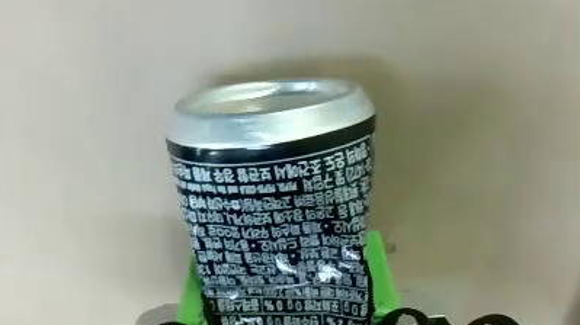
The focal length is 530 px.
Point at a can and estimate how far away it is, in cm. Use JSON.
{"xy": [272, 158], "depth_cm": 11.0}
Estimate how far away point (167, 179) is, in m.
0.159
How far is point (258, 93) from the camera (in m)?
0.121
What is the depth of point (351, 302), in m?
0.120
